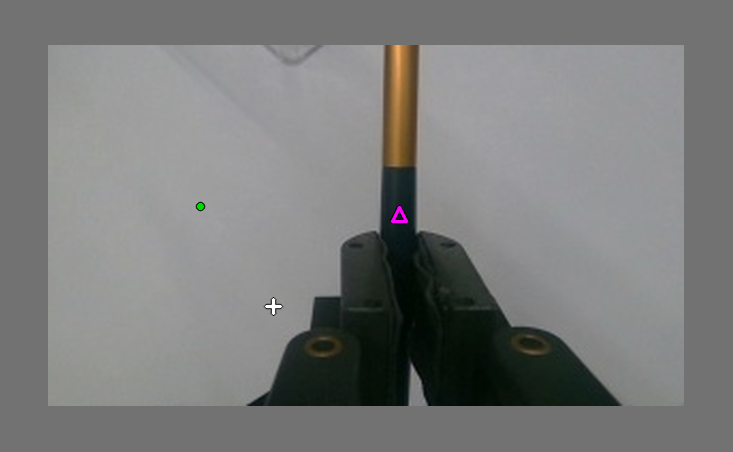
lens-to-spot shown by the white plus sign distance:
0.22 meters
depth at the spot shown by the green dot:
0.24 meters
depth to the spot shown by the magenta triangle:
0.09 meters
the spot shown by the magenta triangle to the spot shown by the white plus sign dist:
0.15 meters
